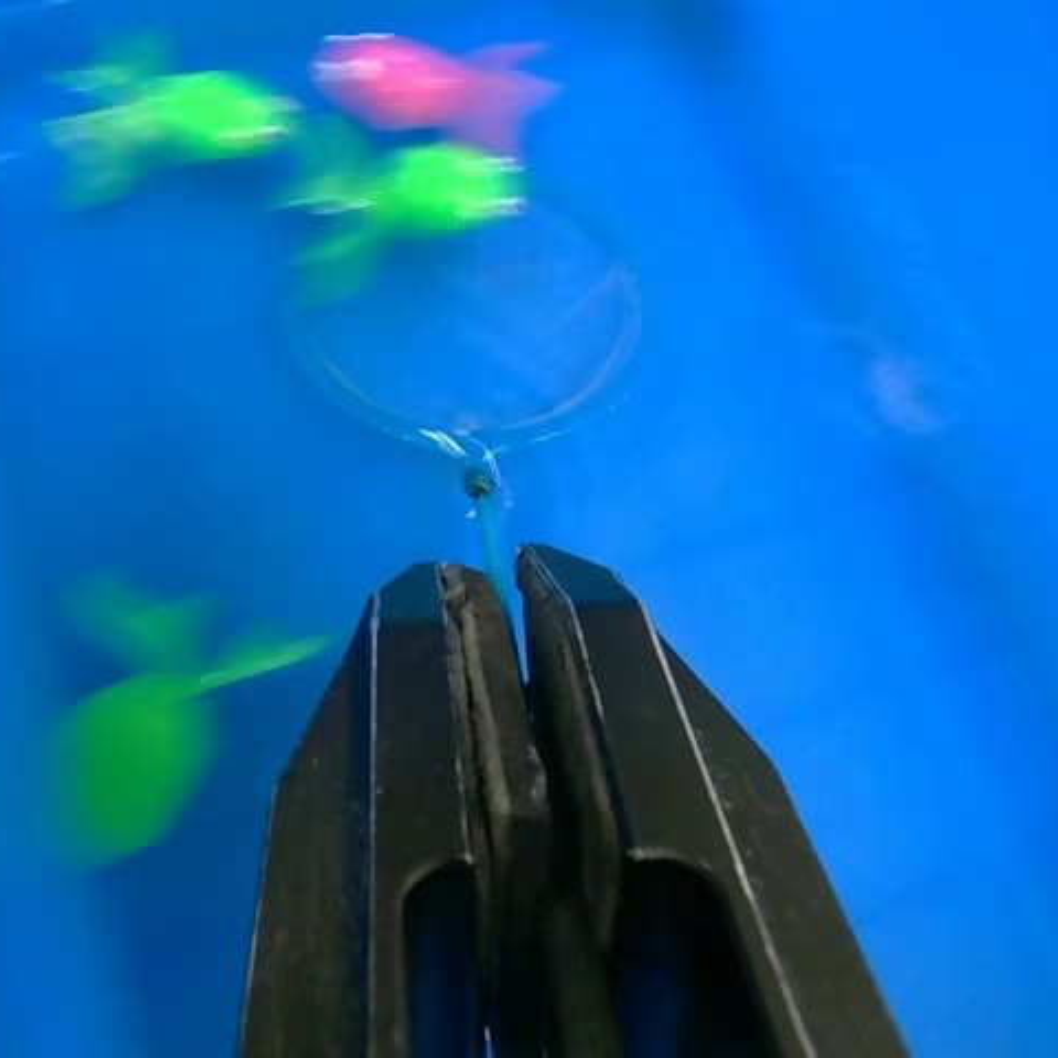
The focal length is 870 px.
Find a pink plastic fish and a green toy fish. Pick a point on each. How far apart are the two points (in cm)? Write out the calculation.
Pink plastic fish: at (382, 78), depth ≈ 18.0 cm
Green toy fish: at (212, 115), depth ≈ 17.5 cm
Offset in the image plane ≈ 3.6 cm
Depth offset = 18.0 − 17.5 = 0.5 cm
Total distance = √(offset in the image plane² + depth offset²) = √(3.6² + 0.5²) = 3.6 cm
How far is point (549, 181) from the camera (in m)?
0.180
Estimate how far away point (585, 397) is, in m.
0.167
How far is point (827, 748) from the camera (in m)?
0.151
